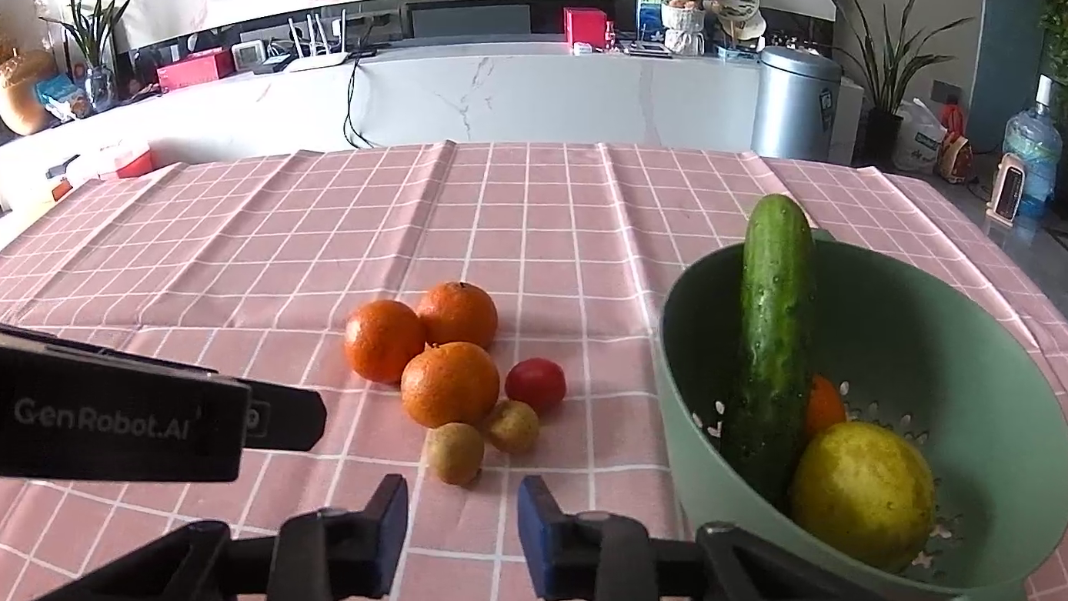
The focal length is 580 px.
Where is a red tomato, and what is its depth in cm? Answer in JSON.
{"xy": [535, 383], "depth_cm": 27.8}
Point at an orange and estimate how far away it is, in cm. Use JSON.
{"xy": [449, 383], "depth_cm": 25.8}
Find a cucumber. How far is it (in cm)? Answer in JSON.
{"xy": [765, 411], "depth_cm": 20.5}
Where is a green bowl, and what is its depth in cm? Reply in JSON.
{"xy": [919, 362], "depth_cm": 23.4}
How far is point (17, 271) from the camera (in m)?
0.488
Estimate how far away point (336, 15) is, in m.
1.698
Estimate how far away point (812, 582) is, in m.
0.065
